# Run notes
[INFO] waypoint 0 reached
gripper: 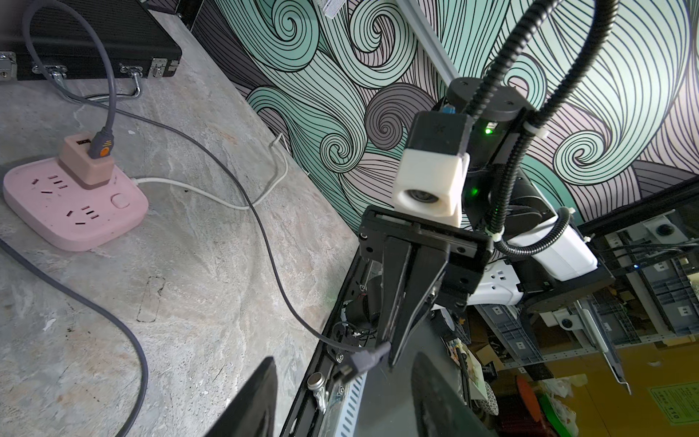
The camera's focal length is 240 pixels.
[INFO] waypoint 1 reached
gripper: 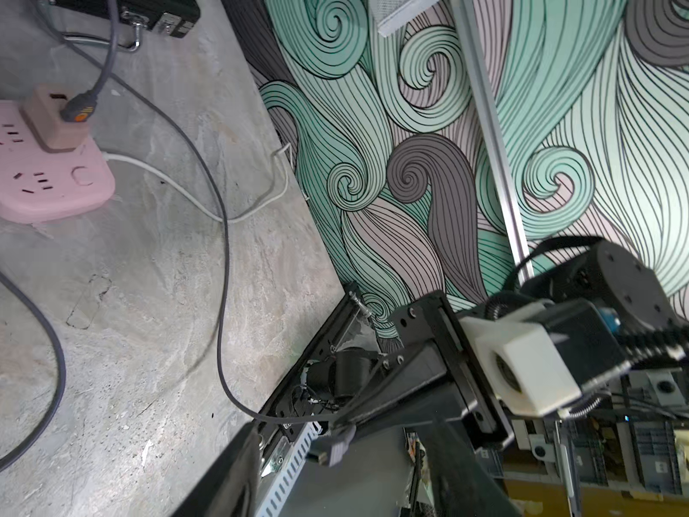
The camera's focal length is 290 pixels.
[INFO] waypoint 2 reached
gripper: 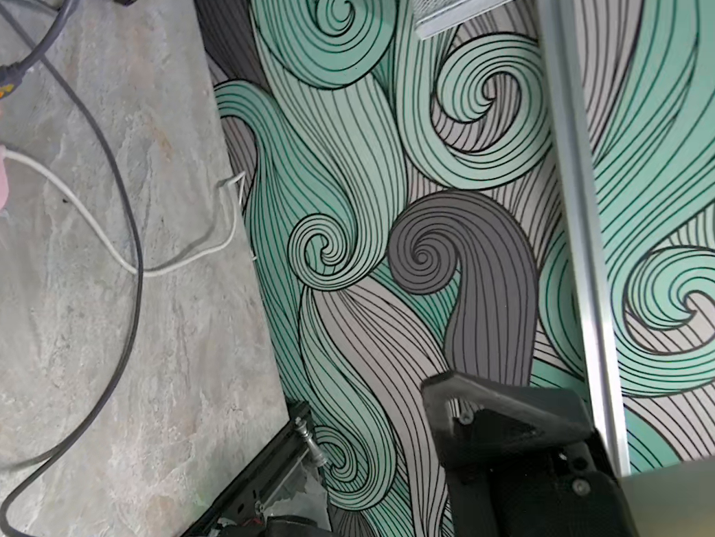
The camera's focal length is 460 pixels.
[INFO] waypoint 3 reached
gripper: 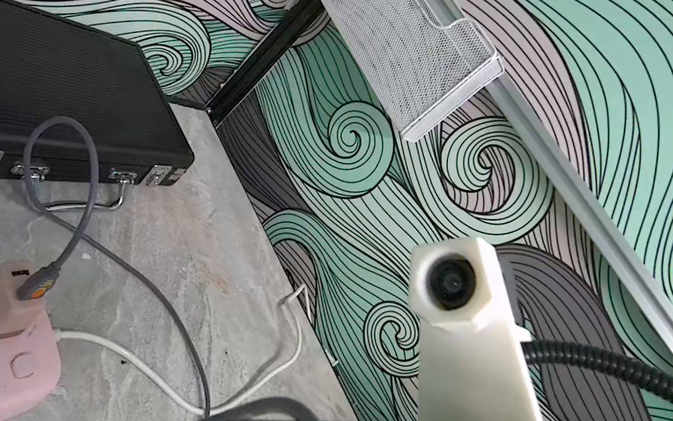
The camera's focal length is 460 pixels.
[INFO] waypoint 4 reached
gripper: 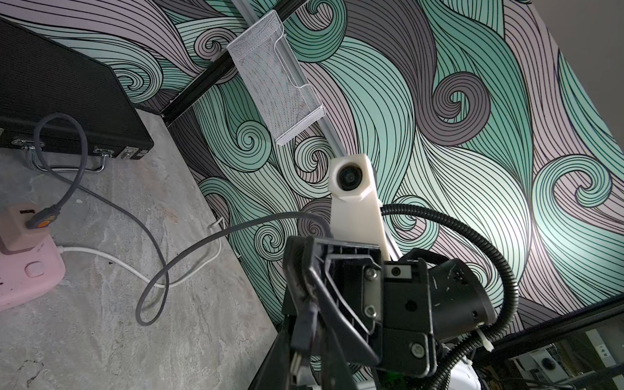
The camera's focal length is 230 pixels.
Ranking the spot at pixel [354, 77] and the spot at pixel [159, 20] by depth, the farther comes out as the spot at pixel [354, 77].
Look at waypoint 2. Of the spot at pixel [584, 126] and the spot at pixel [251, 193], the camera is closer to the spot at pixel [584, 126].
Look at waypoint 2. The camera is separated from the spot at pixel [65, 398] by 33.6 centimeters.
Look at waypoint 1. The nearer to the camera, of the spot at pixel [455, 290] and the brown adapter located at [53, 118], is the brown adapter located at [53, 118].
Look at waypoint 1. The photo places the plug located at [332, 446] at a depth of 15.7 centimeters.
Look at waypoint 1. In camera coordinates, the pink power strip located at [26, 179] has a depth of 26.0 centimeters.
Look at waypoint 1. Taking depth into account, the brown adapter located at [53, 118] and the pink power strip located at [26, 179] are 5.8 centimeters apart.
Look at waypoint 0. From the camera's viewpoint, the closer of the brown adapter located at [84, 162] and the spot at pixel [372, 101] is the brown adapter located at [84, 162].
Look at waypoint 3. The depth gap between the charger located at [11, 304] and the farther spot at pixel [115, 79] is 24.2 centimeters.
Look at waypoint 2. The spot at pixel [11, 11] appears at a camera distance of 35.7 centimeters.
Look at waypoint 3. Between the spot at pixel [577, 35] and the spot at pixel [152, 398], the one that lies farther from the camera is the spot at pixel [577, 35].
